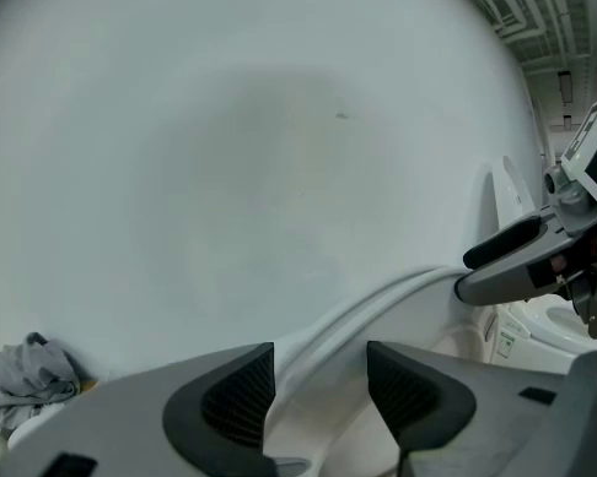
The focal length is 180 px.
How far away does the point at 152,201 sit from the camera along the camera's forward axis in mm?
252

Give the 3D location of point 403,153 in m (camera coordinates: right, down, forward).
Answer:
(0.236, -0.202, 0.371)

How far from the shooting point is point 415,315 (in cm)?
10.1

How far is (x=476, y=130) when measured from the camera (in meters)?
0.47

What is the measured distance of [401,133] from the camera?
36.4 centimetres

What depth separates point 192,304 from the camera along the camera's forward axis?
0.931 ft

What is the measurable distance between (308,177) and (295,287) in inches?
7.81

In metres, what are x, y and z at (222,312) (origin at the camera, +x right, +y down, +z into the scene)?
(-0.132, 0.124, 0.299)

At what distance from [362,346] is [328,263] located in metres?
0.26

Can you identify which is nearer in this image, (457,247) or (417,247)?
(417,247)

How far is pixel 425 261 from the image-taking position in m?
0.43

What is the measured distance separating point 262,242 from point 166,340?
0.25 meters

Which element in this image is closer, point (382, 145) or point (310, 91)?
point (310, 91)

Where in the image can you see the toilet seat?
(350, 314)

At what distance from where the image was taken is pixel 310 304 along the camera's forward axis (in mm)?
343

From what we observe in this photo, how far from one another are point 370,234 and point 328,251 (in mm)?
101

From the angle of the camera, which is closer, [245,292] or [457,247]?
[245,292]

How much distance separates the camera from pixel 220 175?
0.28 meters
